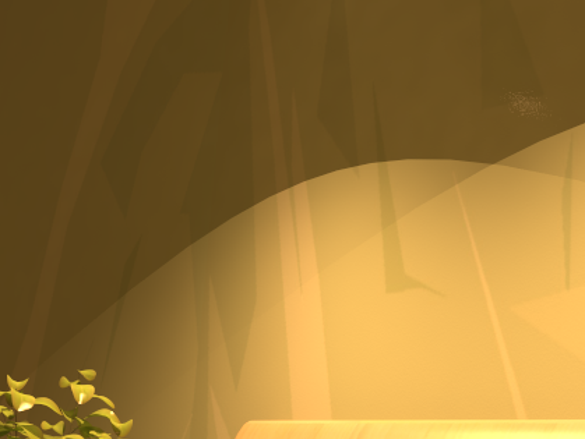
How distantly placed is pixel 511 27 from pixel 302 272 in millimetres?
584

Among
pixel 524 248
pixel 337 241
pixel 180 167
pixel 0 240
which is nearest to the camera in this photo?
pixel 524 248

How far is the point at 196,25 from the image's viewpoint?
2751mm

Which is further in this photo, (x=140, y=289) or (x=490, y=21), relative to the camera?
(x=140, y=289)

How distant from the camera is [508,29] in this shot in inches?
83.0

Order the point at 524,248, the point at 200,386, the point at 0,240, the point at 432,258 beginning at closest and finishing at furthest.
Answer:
the point at 524,248, the point at 432,258, the point at 200,386, the point at 0,240

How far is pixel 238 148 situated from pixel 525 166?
2.35ft

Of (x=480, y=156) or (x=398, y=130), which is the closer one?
(x=480, y=156)

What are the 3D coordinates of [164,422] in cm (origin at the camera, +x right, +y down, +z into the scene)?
(-26, 42, 252)

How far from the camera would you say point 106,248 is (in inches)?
111

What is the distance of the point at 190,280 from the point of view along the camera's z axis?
2.56 m

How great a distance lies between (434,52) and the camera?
2217 millimetres

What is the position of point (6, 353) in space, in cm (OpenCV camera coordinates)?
(-71, 33, 303)

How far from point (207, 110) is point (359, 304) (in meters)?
0.66

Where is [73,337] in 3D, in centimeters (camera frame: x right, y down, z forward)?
(-51, 27, 283)

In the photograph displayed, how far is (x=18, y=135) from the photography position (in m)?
3.22

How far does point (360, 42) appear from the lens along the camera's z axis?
2.36m

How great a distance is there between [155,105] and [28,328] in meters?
0.65

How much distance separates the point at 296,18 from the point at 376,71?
0.28m

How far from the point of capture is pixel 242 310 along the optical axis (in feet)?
7.96

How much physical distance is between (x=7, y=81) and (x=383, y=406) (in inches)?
66.1

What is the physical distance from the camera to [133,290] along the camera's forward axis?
2700mm

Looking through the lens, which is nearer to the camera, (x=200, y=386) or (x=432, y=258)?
(x=432, y=258)
